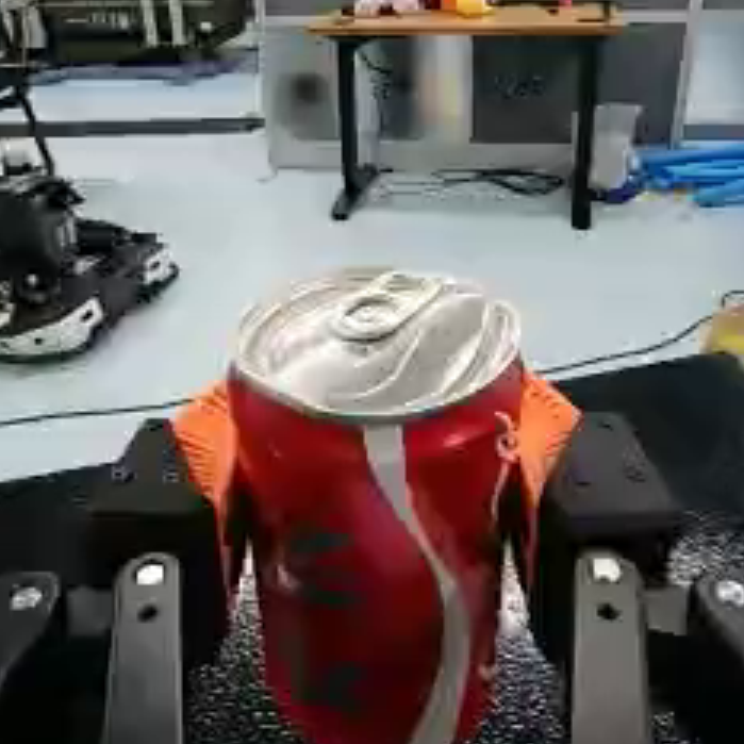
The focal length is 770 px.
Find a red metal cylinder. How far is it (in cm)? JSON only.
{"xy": [375, 384], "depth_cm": 13.7}
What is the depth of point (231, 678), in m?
0.27
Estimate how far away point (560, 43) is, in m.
2.98
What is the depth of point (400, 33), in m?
2.40
